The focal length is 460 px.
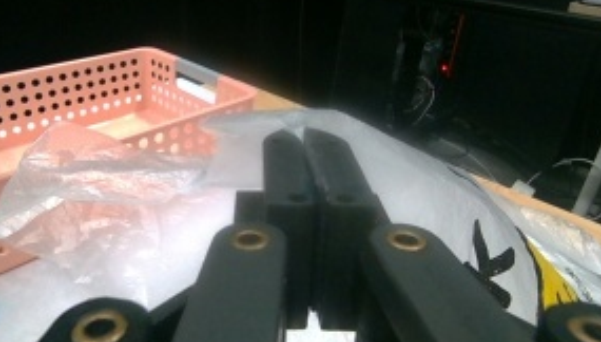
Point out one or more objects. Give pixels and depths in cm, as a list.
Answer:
- pink basket (93, 96): 52.8 cm

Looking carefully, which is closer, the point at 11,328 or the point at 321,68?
the point at 11,328

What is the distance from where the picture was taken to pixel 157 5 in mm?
1351

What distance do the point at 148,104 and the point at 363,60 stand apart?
3.655ft

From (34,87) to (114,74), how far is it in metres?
0.093

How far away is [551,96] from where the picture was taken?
1689mm

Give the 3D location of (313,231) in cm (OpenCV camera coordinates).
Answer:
(0.2, 1.1, 8.3)

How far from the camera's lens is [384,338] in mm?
75

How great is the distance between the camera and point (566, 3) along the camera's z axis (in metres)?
1.678

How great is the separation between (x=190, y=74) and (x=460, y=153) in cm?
162.7

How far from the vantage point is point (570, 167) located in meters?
1.685

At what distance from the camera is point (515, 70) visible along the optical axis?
1788 mm

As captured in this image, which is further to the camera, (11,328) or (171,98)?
(171,98)

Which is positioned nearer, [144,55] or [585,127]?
[144,55]

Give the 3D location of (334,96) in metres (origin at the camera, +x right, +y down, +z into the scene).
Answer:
(0.110, -0.251, 1.537)

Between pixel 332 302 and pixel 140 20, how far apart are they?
1.413 meters

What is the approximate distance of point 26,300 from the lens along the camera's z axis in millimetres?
303

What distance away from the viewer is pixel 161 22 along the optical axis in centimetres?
139.2
